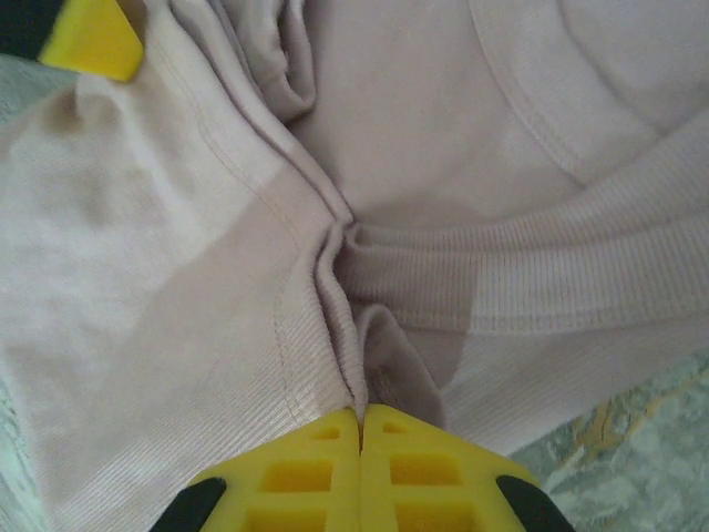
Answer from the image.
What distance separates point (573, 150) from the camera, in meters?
~0.133 m
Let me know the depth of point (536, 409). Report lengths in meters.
~0.127 m
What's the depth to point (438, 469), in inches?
~2.8 in
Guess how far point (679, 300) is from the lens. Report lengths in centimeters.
~11.4 cm
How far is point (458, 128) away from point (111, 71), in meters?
~0.128 m
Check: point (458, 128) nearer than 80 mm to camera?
no
